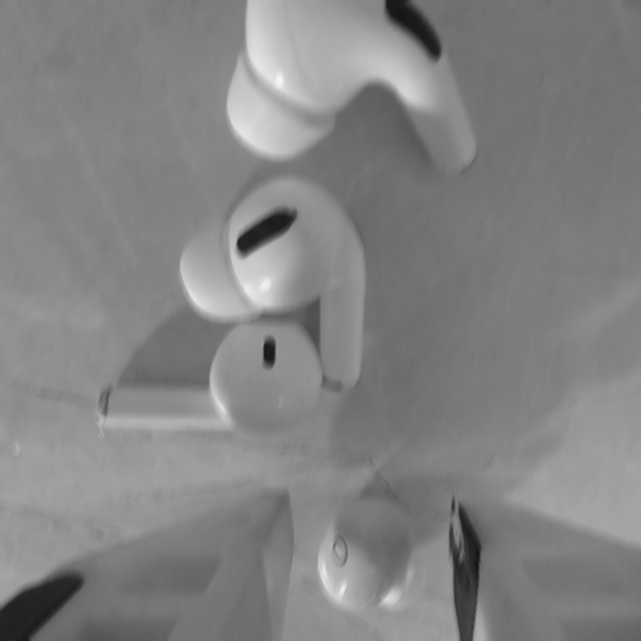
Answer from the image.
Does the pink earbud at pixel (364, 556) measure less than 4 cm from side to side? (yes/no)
Yes

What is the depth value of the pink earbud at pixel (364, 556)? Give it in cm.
9.4 cm

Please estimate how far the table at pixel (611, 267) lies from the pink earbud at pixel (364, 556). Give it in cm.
6.6 cm

